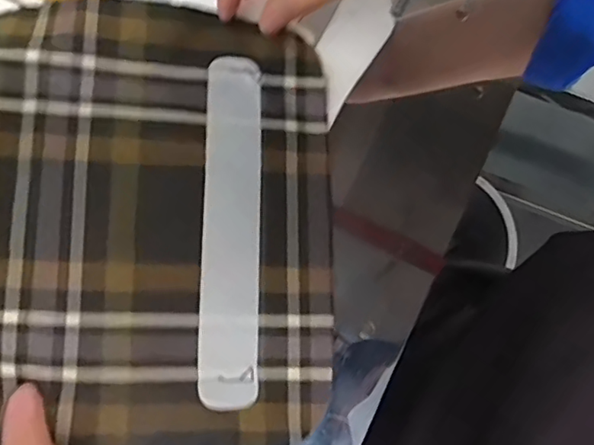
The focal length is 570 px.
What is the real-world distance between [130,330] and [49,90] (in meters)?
0.137

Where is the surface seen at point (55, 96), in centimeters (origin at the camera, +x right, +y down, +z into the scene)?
(-13.1, -6.8, 31.1)

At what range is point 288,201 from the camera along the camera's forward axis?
32.2 cm

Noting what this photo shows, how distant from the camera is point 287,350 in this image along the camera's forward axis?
301 mm

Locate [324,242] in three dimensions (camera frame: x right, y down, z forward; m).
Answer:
(0.015, 0.011, 0.321)

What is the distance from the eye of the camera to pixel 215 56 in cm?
33.3

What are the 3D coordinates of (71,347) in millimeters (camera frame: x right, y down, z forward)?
(-114, 63, 288)

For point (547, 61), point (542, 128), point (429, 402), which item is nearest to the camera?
point (429, 402)

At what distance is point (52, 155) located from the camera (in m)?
0.304

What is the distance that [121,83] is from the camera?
1.047ft

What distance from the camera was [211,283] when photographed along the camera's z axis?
306mm

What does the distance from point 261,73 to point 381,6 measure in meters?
0.090

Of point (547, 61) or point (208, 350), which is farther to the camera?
point (547, 61)

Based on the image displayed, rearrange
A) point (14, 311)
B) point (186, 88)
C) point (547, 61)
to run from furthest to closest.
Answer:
point (547, 61), point (186, 88), point (14, 311)

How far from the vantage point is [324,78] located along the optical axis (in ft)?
1.124

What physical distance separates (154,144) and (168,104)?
26mm

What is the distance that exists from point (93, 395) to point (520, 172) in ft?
4.003

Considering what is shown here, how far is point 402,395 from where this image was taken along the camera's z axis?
420mm

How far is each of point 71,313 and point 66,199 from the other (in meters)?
0.060

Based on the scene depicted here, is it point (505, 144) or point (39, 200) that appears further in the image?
point (505, 144)

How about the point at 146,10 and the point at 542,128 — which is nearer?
the point at 146,10

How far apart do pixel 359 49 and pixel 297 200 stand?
0.332 feet

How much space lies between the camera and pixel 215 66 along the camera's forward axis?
0.331 m
